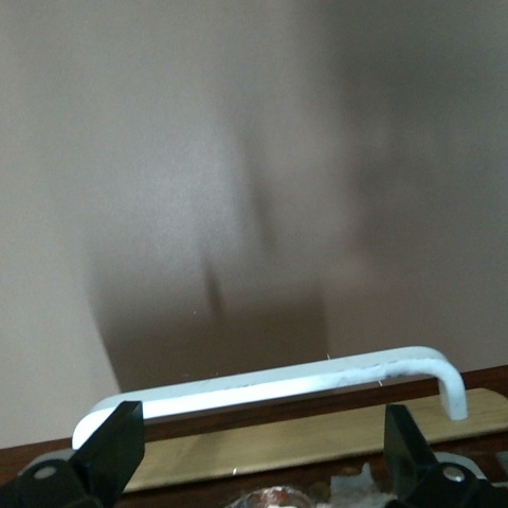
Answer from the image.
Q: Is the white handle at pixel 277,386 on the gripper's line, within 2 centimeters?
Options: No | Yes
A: Yes
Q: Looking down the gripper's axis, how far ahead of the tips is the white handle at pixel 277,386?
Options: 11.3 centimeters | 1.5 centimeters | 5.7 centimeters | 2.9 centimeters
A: 1.5 centimeters
